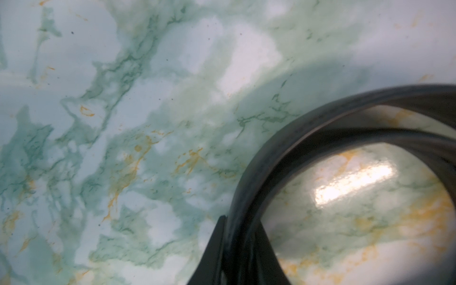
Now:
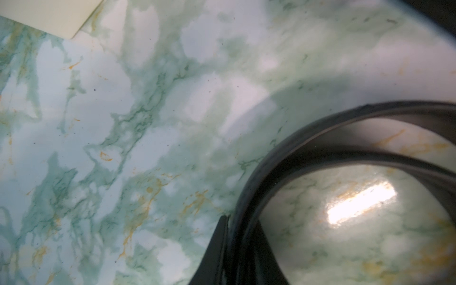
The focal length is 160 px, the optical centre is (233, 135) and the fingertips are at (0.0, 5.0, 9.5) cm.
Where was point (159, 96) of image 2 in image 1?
[151, 42]
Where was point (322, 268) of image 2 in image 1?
[315, 225]
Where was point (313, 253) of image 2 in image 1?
[308, 211]
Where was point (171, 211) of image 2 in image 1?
[161, 171]
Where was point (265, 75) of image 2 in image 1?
[271, 22]
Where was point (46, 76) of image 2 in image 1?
[10, 14]
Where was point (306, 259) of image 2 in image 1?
[300, 217]
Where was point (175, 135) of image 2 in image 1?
[168, 88]
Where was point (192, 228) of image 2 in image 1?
[184, 188]
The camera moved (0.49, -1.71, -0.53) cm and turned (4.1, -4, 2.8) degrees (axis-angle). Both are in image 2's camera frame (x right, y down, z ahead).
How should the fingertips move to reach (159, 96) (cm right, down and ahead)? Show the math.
In image 1: (151, 42)
Lens distortion: small
Corrected for the turn = (151, 42) rotated by (-4.1, 4, -2.8) degrees = (163, 63)
Parallax in y = 63 - 96 = -33 px
Pixels from centre = 63 - 135 = -72 px
Depth = (focal length * move down - pixels from centre * move ahead) / parallax = (160 * (-1.71) - (-72) * (-0.53)) / (-33) = (-273.6 - 38.16) / (-33) = -311.76 / (-33) = 9.4 cm
Right of the camera = (x - centre x) * depth / focal length = (159 - 233) * 9.4 / 160 = -4.3 cm
Down from the camera = (y - centre y) * depth / focal length = (96 - 135) * 9.4 / 160 = -2.3 cm
From the fingertips = (right, down, depth) - fingertips = (-4.3, -2.3, 9.4) - (0.0, 5.0, 9.5) = (-4.3, -7.3, -0.1) cm
Would the fingertips close on that exact spot? no
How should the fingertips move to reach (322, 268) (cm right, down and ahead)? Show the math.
In image 1: (315, 225)
Lens distortion: small
Corrected for the turn = (315, 225) rotated by (-4.1, 4, -2.8) degrees = (339, 240)
Parallax in y = 240 - 268 = -28 px
Pixels from centre = 240 - 135 = 105 px
Depth = (focal length * move down - pixels from centre * move ahead) / parallax = (160 * (-1.71) - 105 * (-0.53)) / (-28) = (-273.6 - (-55.65)) / (-28) = -217.95 / (-28) = 7.8 cm
Right of the camera ≈ 4.3 cm
Down from the camera ≈ 6.1 cm
From the fingertips = (right, down, depth) - fingertips = (4.3, 6.1, 7.8) - (0.0, 5.0, 9.5) = (4.3, 1.1, -1.7) cm
Would the fingertips close on that exact spot? maybe
